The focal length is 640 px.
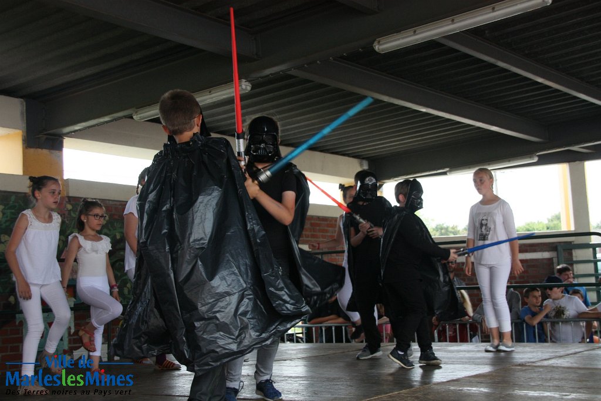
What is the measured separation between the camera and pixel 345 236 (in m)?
5.93

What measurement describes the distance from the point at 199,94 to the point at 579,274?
32.8 feet

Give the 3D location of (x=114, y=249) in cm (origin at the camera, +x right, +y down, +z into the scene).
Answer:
(-275, 72, 952)

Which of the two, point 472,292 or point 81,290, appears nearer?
point 81,290

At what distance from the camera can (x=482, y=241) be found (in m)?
6.20

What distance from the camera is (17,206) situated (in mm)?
8523

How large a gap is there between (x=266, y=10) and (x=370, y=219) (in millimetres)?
2401

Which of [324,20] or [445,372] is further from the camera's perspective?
[324,20]

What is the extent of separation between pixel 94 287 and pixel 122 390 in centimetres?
124

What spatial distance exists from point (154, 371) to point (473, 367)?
282cm

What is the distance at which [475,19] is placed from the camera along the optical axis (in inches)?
220

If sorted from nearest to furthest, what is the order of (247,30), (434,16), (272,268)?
(272,268), (434,16), (247,30)

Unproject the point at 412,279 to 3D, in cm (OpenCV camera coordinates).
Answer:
(93, 65, 534)

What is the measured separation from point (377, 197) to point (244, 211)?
3161mm

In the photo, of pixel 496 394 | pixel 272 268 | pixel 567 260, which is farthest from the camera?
pixel 567 260

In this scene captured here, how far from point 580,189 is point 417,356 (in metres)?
9.56

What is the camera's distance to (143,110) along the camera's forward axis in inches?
318

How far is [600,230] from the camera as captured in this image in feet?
58.9

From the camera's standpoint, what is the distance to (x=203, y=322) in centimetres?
272

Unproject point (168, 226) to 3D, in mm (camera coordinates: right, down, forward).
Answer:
(-583, 112, 2836)

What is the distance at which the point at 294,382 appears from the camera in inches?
187

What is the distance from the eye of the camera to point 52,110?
29.3ft
